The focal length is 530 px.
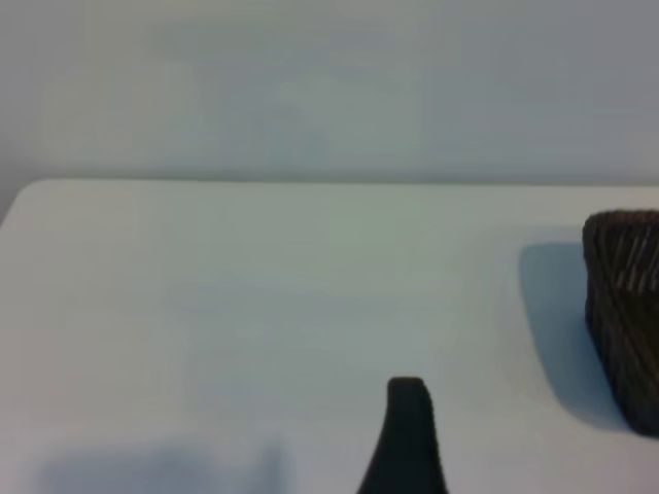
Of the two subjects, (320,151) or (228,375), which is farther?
(320,151)

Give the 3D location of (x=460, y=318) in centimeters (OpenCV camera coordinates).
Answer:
(10.6, 7.2, 45.3)

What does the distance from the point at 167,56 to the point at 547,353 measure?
1.436 ft

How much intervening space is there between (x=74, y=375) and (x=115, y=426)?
0.058 meters

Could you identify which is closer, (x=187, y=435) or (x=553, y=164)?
(x=187, y=435)

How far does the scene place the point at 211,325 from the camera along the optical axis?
17.28 inches

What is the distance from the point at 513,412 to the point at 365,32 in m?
0.356

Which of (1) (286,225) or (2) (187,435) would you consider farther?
(1) (286,225)

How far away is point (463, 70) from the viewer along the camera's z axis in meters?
0.532

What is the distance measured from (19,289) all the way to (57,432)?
14.5 centimetres

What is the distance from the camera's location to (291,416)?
0.391 meters

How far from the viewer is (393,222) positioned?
0.530 m

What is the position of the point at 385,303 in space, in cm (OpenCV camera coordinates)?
(4.3, 6.0, 46.0)

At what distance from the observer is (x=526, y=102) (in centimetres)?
55.8

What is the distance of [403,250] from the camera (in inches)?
19.86

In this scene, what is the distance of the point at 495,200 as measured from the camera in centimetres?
56.0

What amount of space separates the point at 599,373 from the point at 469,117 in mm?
282

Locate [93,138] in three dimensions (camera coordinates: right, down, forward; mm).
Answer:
(-262, -103, 578)

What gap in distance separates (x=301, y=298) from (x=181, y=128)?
24.4 centimetres

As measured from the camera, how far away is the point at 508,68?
0.531 m

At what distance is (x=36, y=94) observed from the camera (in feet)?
1.782
